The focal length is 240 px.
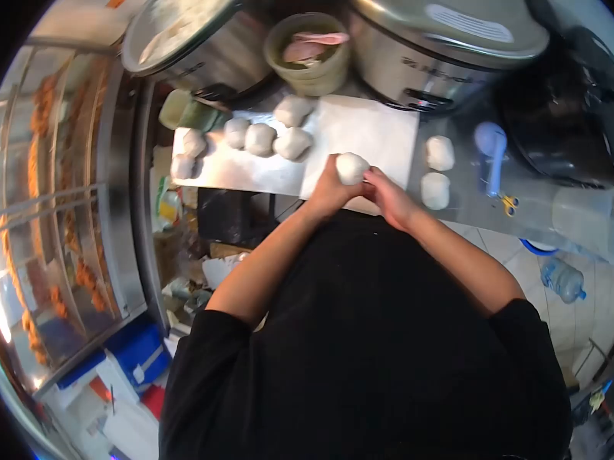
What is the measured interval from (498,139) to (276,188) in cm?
62.1

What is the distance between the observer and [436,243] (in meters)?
0.343

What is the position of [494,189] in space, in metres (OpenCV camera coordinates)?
(0.485, -0.113, 0.466)

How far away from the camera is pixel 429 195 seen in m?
0.504

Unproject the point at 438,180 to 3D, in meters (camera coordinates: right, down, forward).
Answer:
(0.313, -0.123, 0.497)

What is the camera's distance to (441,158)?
0.461 metres

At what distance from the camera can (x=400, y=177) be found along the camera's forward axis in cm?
54.9

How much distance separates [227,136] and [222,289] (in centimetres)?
42.3

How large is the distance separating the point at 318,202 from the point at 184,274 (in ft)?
4.801

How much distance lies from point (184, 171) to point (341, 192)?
0.505 meters

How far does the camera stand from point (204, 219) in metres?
1.169

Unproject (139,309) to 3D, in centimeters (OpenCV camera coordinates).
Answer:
(-78.0, 34.7, 83.4)

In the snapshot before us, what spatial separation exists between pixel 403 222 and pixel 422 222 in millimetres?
36

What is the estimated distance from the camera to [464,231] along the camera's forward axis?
4.306 feet

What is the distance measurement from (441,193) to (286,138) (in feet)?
1.304

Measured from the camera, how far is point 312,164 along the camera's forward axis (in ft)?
1.944

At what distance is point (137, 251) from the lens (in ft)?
2.632

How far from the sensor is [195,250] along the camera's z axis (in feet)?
5.181
